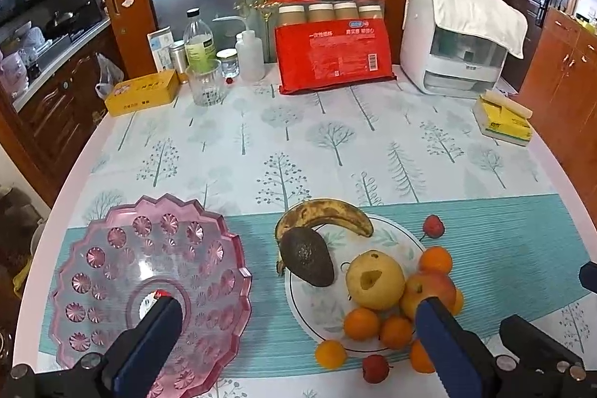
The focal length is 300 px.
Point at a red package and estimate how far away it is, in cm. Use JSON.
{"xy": [322, 54], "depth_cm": 56.6}
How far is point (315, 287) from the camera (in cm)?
36.7
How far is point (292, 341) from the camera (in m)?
0.33
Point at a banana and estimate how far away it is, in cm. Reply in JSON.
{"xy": [314, 212], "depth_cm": 40.1}
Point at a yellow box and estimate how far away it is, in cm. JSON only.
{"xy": [157, 89], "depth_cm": 59.6}
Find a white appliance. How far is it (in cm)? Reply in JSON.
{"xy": [460, 33], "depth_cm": 46.0}
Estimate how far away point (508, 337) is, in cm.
10.8
